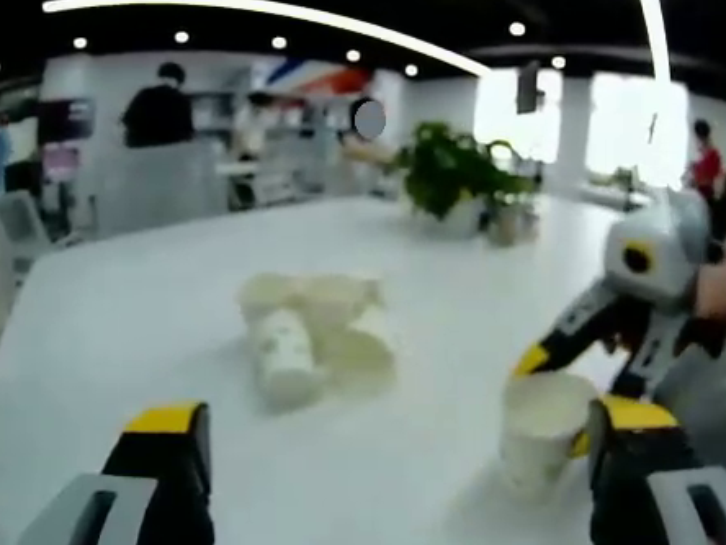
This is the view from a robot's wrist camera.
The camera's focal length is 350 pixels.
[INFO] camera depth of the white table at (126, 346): 0.39 m
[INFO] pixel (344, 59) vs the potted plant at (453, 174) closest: the potted plant at (453, 174)
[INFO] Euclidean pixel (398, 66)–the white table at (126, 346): 6.16 m
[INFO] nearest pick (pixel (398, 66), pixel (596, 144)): pixel (596, 144)
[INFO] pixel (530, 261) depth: 0.75 m
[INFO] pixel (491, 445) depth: 0.27 m
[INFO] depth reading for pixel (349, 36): 4.64 m
